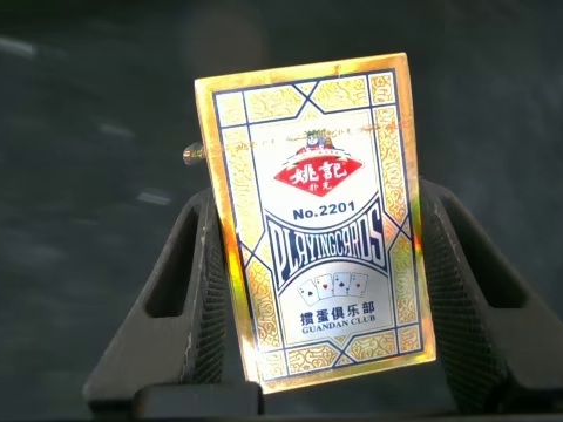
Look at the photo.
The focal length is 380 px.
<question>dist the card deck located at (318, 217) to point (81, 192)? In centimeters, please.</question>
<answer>13.1</answer>
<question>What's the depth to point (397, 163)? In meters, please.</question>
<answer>0.102</answer>
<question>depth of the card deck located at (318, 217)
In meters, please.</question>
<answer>0.100</answer>
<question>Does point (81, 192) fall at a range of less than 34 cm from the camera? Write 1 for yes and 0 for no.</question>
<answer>1</answer>
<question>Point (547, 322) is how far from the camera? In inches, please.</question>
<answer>2.7</answer>
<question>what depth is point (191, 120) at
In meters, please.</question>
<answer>0.185</answer>
